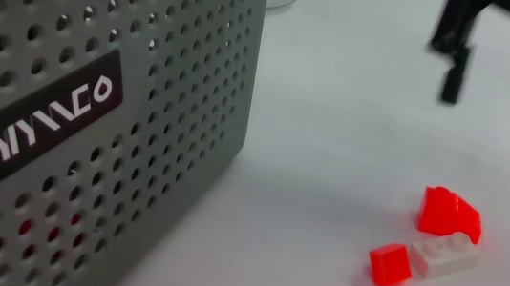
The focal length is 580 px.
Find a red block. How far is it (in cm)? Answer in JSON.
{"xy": [449, 213], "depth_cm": 30.8}
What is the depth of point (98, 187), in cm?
20.7
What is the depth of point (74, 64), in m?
0.177
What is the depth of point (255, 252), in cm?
28.2
